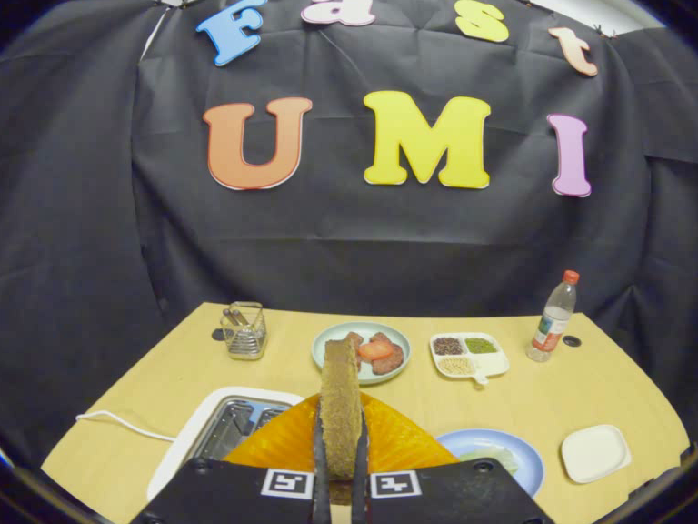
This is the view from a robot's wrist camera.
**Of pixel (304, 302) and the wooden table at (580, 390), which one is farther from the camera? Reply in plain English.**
Pixel (304, 302), by depth.

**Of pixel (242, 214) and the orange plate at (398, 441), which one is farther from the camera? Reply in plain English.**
Pixel (242, 214), by depth.

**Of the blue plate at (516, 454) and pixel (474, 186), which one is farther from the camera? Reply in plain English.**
Pixel (474, 186), by depth.

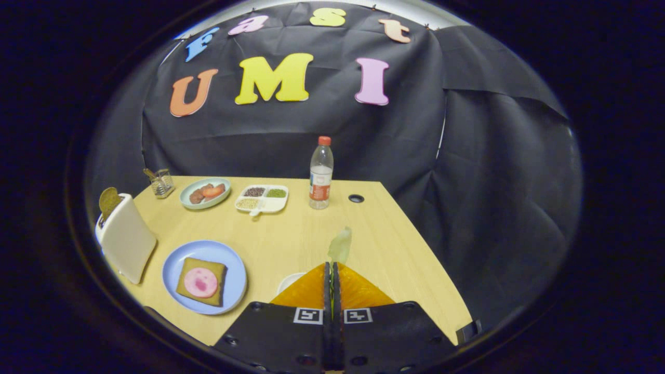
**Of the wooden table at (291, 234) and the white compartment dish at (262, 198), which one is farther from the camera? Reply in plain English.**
The white compartment dish, by depth.

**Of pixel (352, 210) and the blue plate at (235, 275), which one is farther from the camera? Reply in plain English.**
Pixel (352, 210), by depth.

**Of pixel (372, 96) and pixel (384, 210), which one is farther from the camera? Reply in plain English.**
Pixel (372, 96), by depth.

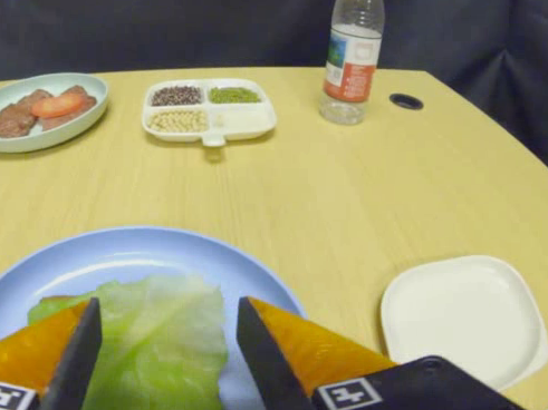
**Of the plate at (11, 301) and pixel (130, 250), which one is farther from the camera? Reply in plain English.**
Pixel (130, 250), by depth.

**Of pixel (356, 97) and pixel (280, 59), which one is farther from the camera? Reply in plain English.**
Pixel (280, 59), by depth.

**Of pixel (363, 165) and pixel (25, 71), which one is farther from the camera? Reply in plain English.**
Pixel (25, 71), by depth.

